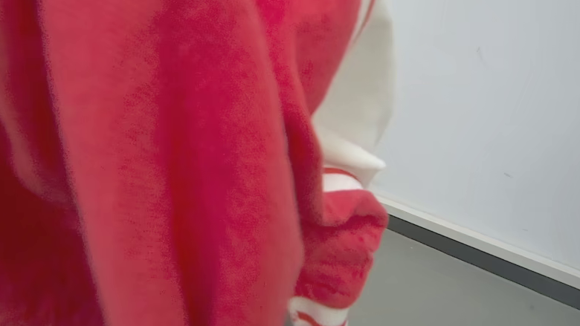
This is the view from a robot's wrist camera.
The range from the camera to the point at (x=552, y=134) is 57.5 centimetres.
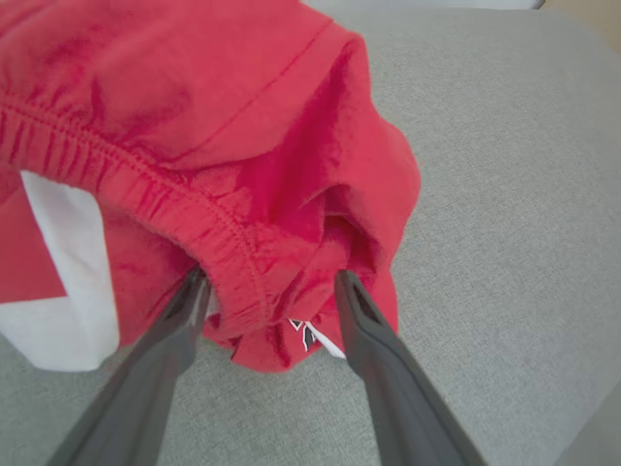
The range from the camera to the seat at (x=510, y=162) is 28.2 centimetres.
